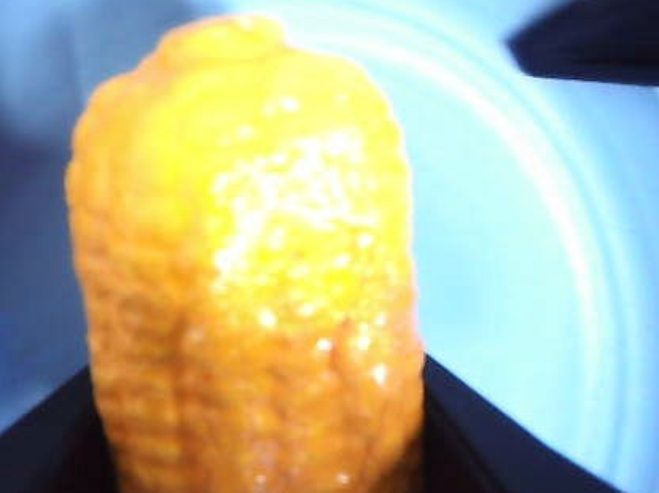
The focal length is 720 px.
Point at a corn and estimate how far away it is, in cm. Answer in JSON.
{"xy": [245, 298], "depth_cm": 8.2}
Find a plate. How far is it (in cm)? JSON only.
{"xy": [572, 250], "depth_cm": 19.4}
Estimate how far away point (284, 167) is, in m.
0.083
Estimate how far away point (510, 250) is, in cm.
19.5
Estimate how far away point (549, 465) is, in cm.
8.1
